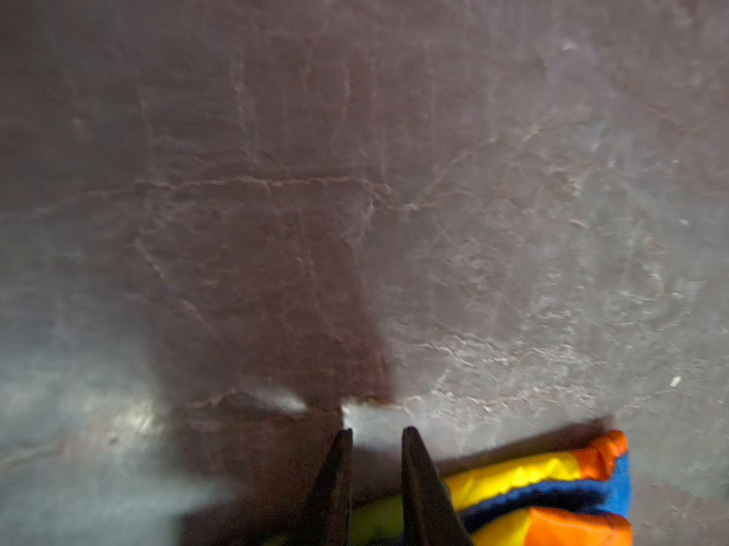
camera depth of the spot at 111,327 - 2.8 inches
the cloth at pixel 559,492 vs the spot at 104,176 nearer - the spot at 104,176
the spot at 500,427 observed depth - 5.1 inches
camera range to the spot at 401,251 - 3.7 inches
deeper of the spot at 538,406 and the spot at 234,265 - the spot at 538,406
